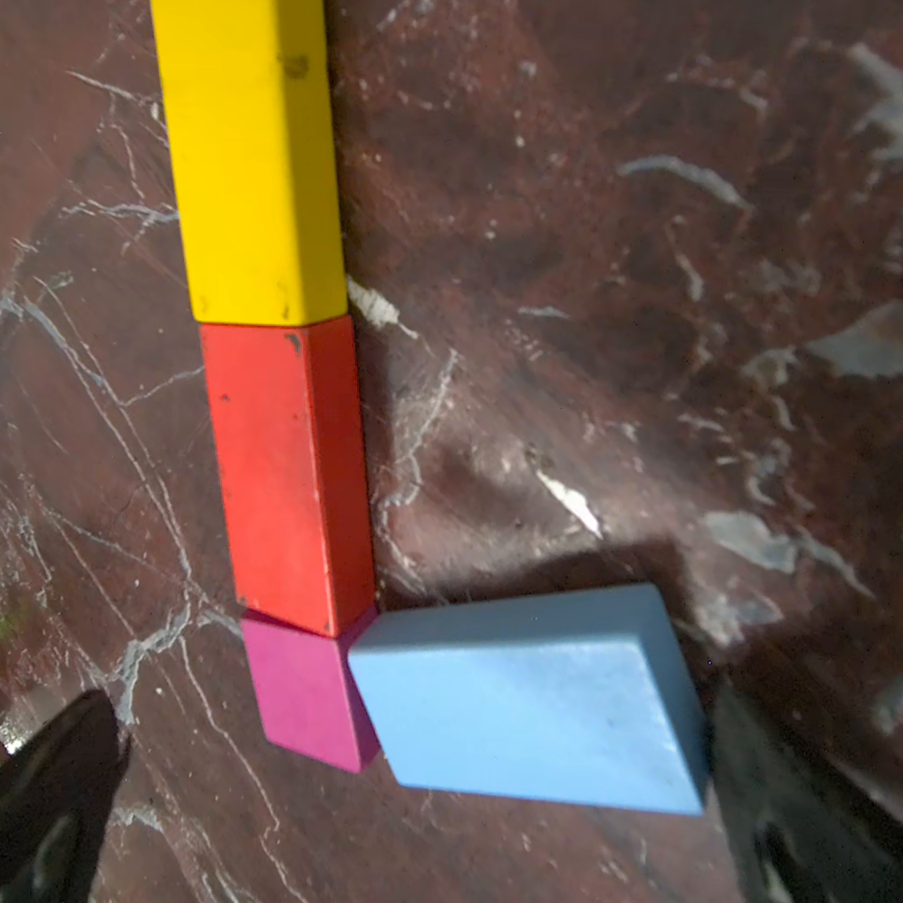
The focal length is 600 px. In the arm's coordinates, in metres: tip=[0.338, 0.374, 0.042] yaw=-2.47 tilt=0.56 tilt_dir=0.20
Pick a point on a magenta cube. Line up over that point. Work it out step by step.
Magenta cube: at (303, 698)
Where the gripper would land: (453, 661)
Offset right in the image ≈ -0.036 m
Offset up in the image ≈ -0.023 m
Image right, in the arm's axes = (cos(yaw), sin(yaw)) = (cos(-2.47), sin(-2.47)) = (-0.783, -0.622)
Image up, in the arm's axes = (-sin(yaw), cos(yaw)) = (0.622, -0.783)
Move = offset right × image right + offset up × image up = -0.036 × (-0.783, -0.622) + (-0.023) × (0.622, -0.783) = (0.014, 0.040) m
New position = tip + move = (0.338, 0.374) + (0.014, 0.040) = (0.352, 0.414) m
Length of the move = √(0.014² + 0.040²) = 0.042 m
Lined up before the move (within 0.02 m)? 0.042 ≥ 0.02, so no
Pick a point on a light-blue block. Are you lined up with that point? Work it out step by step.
Light-blue block: at (530, 694)
Where the gripper would land: (453, 661)
Offset right in the image ≈ 0.014 m
Offset up in the image ≈ -0.001 m
Image right, in the arm's axes = (cos(yaw), sin(yaw)) = (cos(-2.47), sin(-2.47)) = (-0.783, -0.622)
Image up, in the arm's axes = (-sin(yaw), cos(yaw)) = (0.622, -0.783)
Move = offset right × image right + offset up × image up = 0.014 × (-0.783, -0.622) + (-0.001) × (0.622, -0.783) = (-0.012, -0.008) m
New position = tip + move = (0.338, 0.374) + (-0.012, -0.008) = (0.326, 0.366) m
Length of the move = √((-0.012)² + (-0.008)²) = 0.014 m
Lined up (within 0.02 m)? 0.014 < 0.02, so yes
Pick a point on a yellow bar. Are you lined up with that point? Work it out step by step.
Yellow bar: at (248, 93)
Where the gripper would land: (453, 661)
Offset right in the image ≈ -0.039 m
Offset up in the image ≈ 0.091 m
Image right, in the arm's axes = (cos(yaw), sin(yaw)) = (cos(-2.47), sin(-2.47)) = (-0.783, -0.622)
Image up, in the arm's axes = (-sin(yaw), cos(yaw)) = (0.622, -0.783)
Move = offset right × image right + offset up × image up = -0.039 × (-0.783, -0.622) + 0.091 × (0.622, -0.783) = (0.087, -0.047) m
New position = tip + move = (0.338, 0.374) + (0.087, -0.047) = (0.425, 0.327) m
Length of the move = √(0.087² + (-0.047)²) = 0.099 m
Lined up (within 0.02 m)? 0.099 ≥ 0.02, so no
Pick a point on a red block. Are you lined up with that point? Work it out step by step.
Red block: at (291, 464)
Where the gripper would land: (453, 661)
Offset right in the image ≈ -0.035 m
Offset up in the image ≈ 0.028 m
Image right, in the arm's axes = (cos(yaw), sin(yaw)) = (cos(-2.47), sin(-2.47)) = (-0.783, -0.622)
Image up, in the arm's axes = (-sin(yaw), cos(yaw)) = (0.622, -0.783)
Move = offset right × image right + offset up × image up = -0.035 × (-0.783, -0.622) + 0.028 × (0.622, -0.783) = (0.045, 0.000) m
New position = tip + move = (0.338, 0.374) + (0.045, 0.000) = (0.383, 0.374) m
Length of the move = √(0.045² + 0.000²) = 0.045 m
Lined up (within 0.02 m)? 0.045 ≥ 0.02, so no
